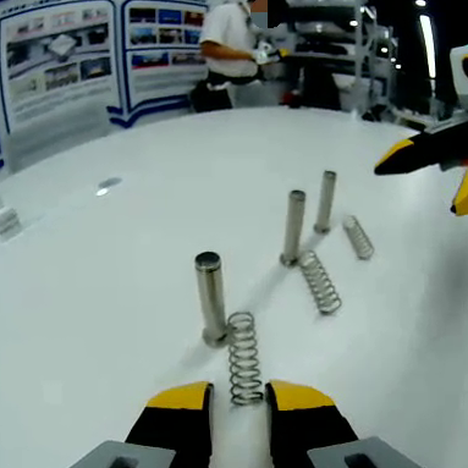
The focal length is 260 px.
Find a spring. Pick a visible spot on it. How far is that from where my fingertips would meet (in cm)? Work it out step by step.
Where the fingertips would meet: pixel (241, 381), depth ≈ 11.6 cm
Spring: pixel (243, 352), depth ≈ 14.0 cm
Forward = object depth - fingertip depth = 14.0 - 11.6 = 2.4 cm
Right of the fingertips ≈ 0.2 cm
Down from the fingertips ≈ -0.7 cm
Total distance = √(forward² + right² + down²) = √(2.4² + 0.2² + (-0.7)²) = 2.5 cm
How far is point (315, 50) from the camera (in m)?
1.667
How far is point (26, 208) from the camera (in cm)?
32.8
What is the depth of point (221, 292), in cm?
12.2
